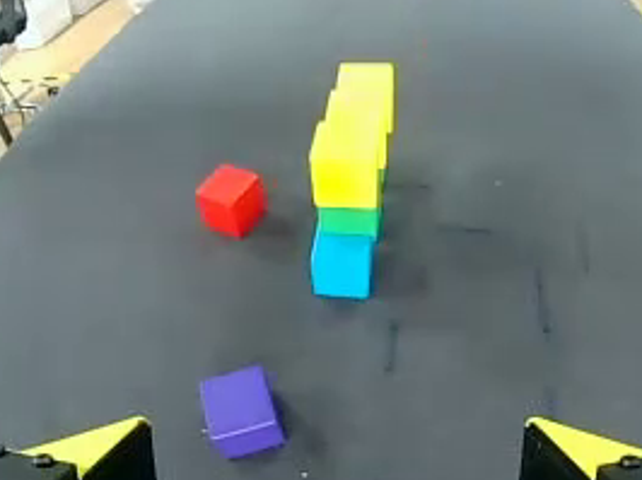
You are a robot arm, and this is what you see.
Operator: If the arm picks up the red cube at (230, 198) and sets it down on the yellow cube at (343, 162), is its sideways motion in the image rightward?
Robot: yes
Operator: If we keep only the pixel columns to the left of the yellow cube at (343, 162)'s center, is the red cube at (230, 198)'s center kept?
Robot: yes
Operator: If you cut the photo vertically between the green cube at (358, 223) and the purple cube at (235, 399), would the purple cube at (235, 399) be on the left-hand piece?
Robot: yes
